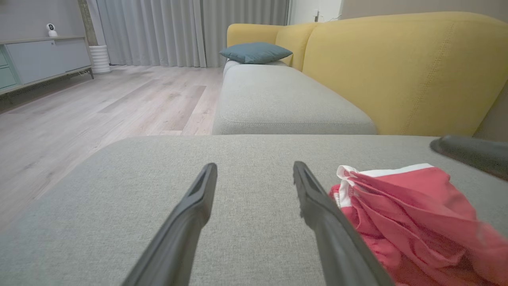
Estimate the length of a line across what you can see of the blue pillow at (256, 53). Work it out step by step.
True span ~ 65.8 cm
Edges: (219, 53), (292, 53)
Span in pixels = 292 - 219 = 73 px
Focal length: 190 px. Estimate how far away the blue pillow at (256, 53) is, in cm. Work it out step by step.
Distance = focal length * true span / span in pixels = 190 * 65.8 / 73 = 171.3 cm
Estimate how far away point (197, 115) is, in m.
1.513
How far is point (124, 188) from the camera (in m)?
0.279
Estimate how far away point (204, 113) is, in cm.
153.5
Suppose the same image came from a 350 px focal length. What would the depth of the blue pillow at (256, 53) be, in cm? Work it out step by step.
Distance = focal length * true span / span in pixels = 350 * 65.8 / 73 = 315.5 cm
